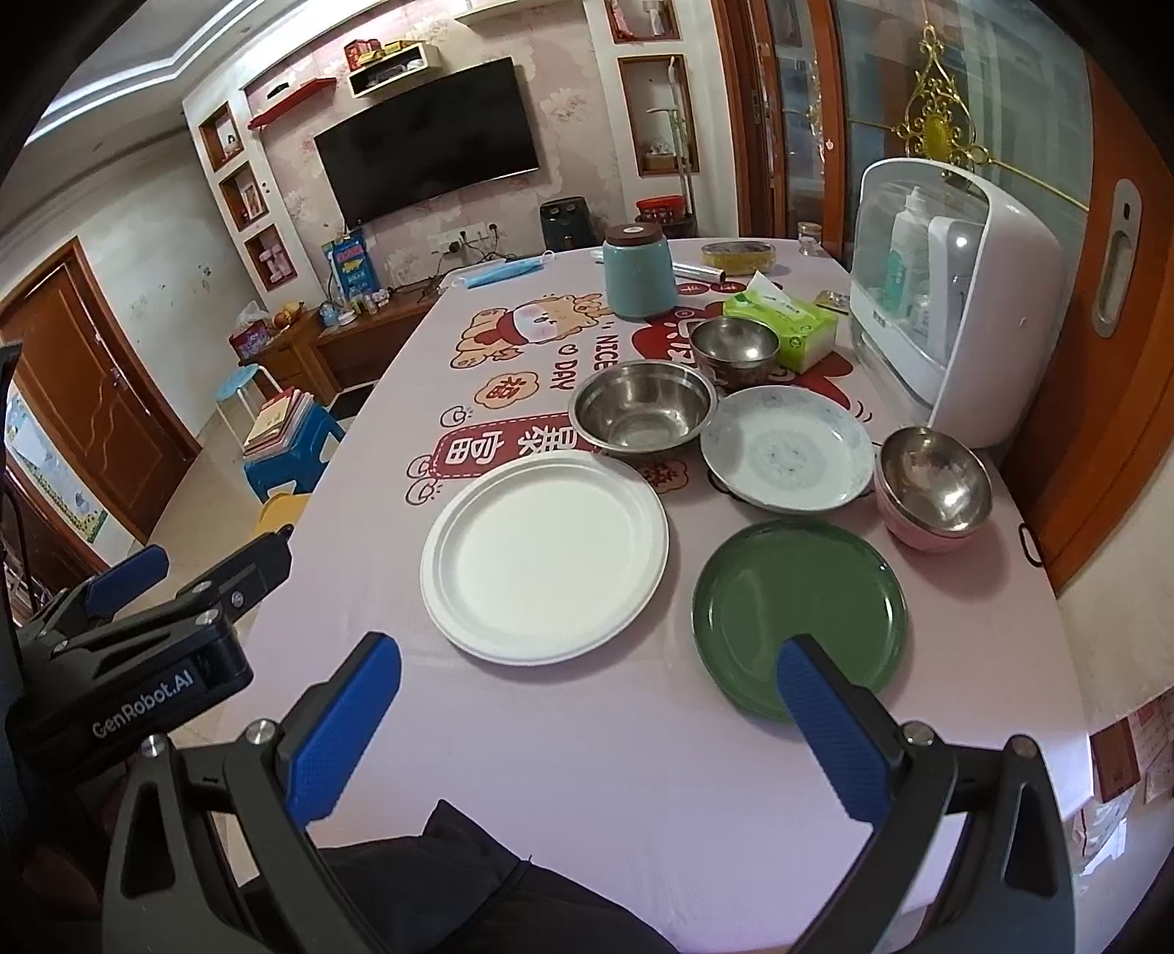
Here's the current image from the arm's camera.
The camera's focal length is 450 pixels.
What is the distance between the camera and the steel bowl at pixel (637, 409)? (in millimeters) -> Looks like 496 millimeters.
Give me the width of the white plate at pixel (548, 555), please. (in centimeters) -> 22.6 centimeters or so.
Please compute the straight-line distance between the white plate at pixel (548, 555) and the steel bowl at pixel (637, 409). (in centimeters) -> The distance is about 20.1 centimeters.
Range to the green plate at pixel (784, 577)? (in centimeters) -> Looks like 33.4 centimeters.
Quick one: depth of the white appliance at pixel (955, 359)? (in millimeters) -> Maybe 288 millimeters.
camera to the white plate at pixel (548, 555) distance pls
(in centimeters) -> Close to 40.5 centimeters.
